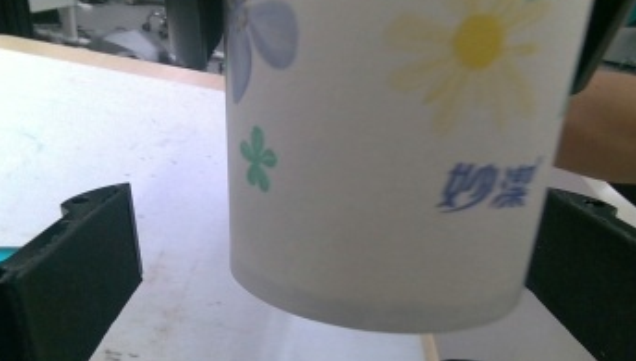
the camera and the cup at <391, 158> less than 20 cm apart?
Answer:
Yes
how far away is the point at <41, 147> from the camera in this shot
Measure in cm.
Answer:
32.1 cm, roughly.
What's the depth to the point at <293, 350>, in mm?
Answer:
I'd estimate 212 mm.
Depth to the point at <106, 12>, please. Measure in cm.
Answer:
295.0 cm, roughly.
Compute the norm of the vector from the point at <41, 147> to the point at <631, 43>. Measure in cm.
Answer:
It's about 683.9 cm.
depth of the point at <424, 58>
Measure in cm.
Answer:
Around 6.9 cm.
